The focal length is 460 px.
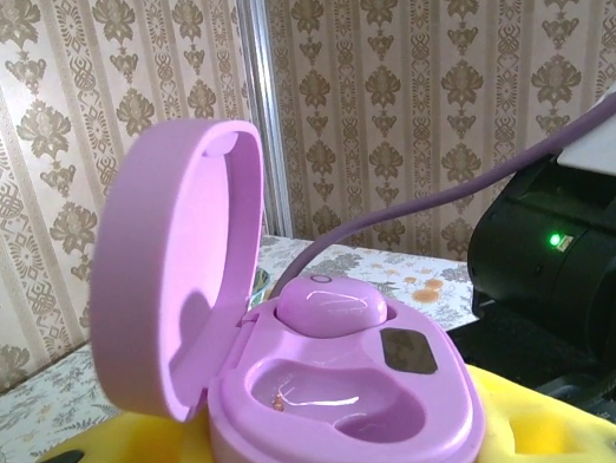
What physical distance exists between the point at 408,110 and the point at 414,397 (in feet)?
2.569

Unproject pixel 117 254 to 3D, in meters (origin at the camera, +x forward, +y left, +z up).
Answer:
(0.052, 0.021, -0.003)

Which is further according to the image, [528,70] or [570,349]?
[528,70]

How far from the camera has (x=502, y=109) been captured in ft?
2.331

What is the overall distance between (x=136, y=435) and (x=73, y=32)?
0.691m

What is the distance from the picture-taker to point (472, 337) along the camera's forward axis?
211mm

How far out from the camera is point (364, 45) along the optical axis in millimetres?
795

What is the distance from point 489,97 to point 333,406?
0.748m

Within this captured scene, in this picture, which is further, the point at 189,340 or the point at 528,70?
the point at 528,70

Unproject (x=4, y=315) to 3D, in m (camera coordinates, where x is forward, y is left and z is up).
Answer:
(0.591, 0.375, -0.104)

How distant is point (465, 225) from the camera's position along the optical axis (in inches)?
32.00

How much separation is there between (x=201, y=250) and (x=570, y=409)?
0.067 m

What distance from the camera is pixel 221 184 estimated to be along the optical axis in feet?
0.291

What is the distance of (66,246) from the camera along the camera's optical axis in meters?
0.649

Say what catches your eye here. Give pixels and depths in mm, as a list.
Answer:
- charging case (347, 415): 65 mm

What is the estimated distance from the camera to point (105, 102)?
0.674 m

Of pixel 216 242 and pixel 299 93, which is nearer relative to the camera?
pixel 216 242

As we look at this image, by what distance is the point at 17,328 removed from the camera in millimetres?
606
